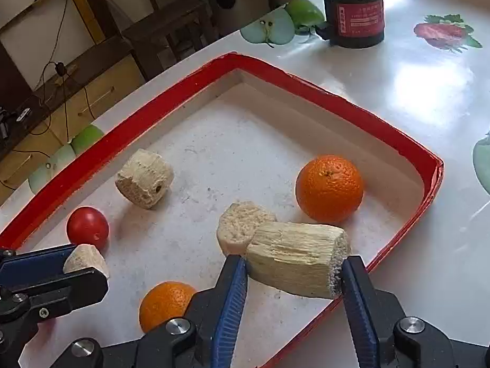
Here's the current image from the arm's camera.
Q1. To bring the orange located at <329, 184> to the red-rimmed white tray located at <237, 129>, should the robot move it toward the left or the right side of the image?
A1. left

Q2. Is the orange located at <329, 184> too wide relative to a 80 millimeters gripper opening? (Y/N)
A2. N

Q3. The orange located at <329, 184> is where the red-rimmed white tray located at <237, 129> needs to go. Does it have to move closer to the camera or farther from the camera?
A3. closer

